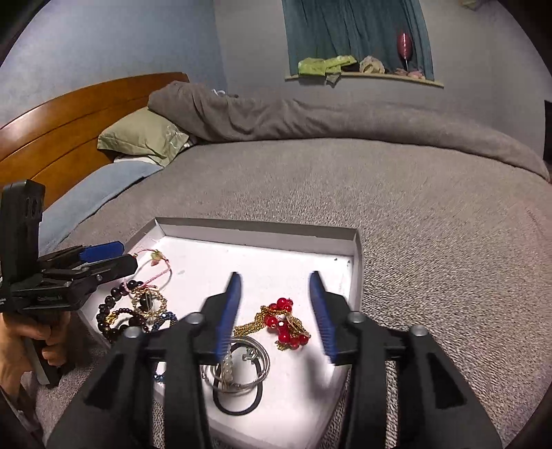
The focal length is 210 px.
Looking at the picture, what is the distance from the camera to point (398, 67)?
166.9cm

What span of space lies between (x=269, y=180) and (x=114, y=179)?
576 millimetres

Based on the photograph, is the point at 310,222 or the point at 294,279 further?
the point at 310,222

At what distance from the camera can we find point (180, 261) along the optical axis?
25.3 centimetres

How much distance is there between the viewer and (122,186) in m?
0.582

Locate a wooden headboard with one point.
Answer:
[69,114]

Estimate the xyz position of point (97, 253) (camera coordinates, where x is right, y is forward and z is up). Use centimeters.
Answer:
(-20.9, 18.5, -3.2)

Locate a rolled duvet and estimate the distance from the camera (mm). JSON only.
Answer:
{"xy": [311, 117], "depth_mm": 672}

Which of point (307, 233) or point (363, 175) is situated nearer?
point (307, 233)

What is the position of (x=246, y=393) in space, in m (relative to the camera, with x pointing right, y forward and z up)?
(-0.019, 0.117, -0.120)

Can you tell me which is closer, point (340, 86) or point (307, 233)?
point (307, 233)

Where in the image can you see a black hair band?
(238, 404)

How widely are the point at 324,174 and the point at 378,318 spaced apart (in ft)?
1.083

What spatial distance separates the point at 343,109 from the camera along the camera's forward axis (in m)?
0.655

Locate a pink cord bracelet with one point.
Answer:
(157,257)

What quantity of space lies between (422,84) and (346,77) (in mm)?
803

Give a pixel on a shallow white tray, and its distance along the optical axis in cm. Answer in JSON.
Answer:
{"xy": [255, 231], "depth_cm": 23.5}

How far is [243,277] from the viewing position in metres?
0.214

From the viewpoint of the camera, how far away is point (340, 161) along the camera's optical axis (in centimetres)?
47.1

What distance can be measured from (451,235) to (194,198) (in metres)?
0.462

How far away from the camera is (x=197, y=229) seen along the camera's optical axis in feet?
0.884

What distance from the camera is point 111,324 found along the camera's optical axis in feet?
0.537
